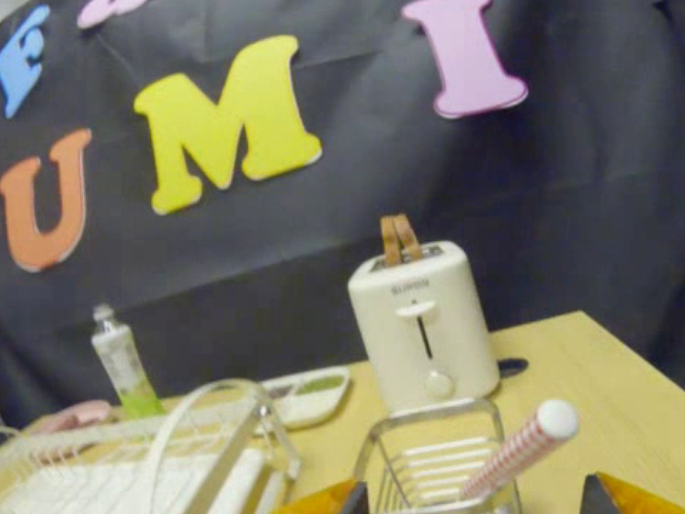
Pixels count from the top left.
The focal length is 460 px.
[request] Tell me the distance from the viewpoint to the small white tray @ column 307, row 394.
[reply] 21.4 inches
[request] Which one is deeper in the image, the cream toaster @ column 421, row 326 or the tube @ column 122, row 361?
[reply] the tube
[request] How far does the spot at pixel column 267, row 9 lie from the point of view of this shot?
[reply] 30.4 inches
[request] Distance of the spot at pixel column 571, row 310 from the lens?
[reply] 27.0 inches
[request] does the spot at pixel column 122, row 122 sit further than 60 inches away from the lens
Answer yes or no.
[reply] no
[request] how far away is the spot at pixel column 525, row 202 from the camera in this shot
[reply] 27.5 inches
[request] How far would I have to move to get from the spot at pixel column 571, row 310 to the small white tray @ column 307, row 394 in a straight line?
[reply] 17.9 inches
